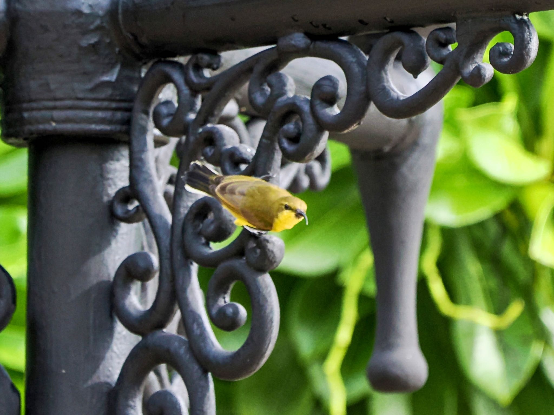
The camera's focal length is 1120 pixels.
The span of the ornate metal scroll curl at (450, 60) along its longest direction is 5 in.
